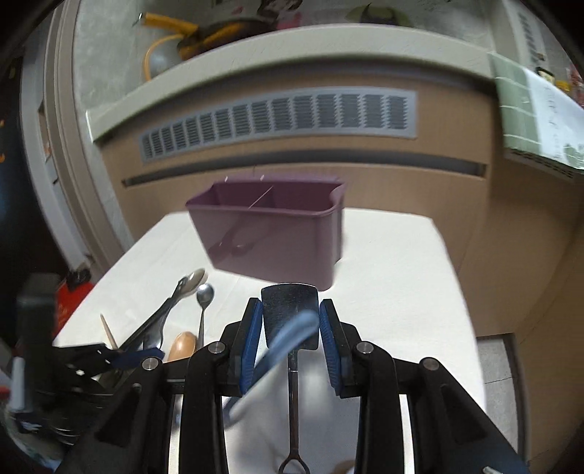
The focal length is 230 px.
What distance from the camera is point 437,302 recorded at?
21.2 cm

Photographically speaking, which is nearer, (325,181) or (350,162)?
(325,181)

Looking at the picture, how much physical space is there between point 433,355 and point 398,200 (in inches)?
10.91

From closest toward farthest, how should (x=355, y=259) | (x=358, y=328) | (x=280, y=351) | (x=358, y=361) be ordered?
(x=358, y=361) < (x=280, y=351) < (x=358, y=328) < (x=355, y=259)

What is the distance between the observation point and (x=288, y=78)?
0.947ft

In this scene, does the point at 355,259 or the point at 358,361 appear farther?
the point at 355,259

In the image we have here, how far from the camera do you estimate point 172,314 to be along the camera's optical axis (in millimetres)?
248

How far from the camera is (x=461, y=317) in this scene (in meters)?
0.187

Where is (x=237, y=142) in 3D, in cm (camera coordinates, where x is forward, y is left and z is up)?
(37.6, 9.9, 19.3)

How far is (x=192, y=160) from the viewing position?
0.419m

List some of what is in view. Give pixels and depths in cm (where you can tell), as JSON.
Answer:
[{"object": "cream cloth-covered tabletop", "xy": [394, 276], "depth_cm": 25.7}, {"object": "thin dark handle", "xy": [293, 401]}, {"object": "pale blue plastic handle", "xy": [285, 343], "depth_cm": 11.1}, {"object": "maroon plastic divided caddy", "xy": [268, 233], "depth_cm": 22.7}]

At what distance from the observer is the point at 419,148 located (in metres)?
0.300

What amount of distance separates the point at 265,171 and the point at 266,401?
0.366 metres

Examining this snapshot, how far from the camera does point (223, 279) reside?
29.4 cm

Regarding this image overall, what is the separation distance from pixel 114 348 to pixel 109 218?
0.515 m

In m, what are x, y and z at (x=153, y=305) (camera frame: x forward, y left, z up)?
(0.265, 0.193, -0.081)

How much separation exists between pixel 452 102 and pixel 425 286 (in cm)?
29.5

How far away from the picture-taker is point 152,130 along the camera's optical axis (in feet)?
1.285
